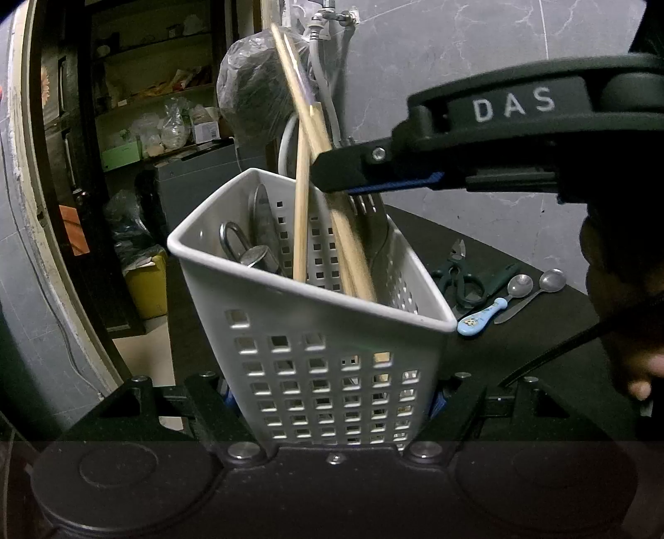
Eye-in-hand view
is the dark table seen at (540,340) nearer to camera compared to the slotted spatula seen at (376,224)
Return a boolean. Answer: False
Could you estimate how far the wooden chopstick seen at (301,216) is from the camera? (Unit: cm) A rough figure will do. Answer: 15
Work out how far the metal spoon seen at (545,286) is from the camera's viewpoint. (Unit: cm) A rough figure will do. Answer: 34
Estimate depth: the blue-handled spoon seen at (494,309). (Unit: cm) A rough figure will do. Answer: 30
